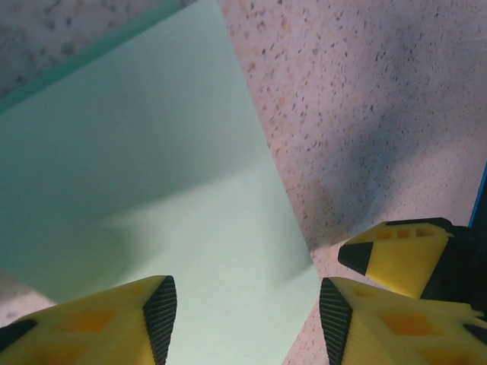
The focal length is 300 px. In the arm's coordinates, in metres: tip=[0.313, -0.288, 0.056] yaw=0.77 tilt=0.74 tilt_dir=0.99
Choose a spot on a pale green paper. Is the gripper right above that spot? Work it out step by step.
Pale green paper: at (139, 172)
Spot straight below the gripper: (177, 237)
Gap right in the picture ≈ -0.013 m
Gap up in the picture ≈ 0.031 m
Picture right, in the arm's axes = (cos(yaw), sin(yaw)) = (cos(0.77), sin(0.77)) = (0.718, 0.696)
Picture up, in the arm's axes = (-sin(yaw), cos(yaw)) = (-0.696, 0.718)
Move = gap right * picture right + gap up * picture up = -0.013 * (0.718, 0.696) + 0.031 * (-0.696, 0.718) = (-0.031, 0.013) m
Target = tip + move = (0.313, -0.288) + (-0.031, 0.013) = (0.282, -0.275) m
Length of the move = sqrt((-0.031)^2 + 0.013^2) = 0.034 m
Lined up (within 0.02 m)? 0.034 >= 0.02, so no
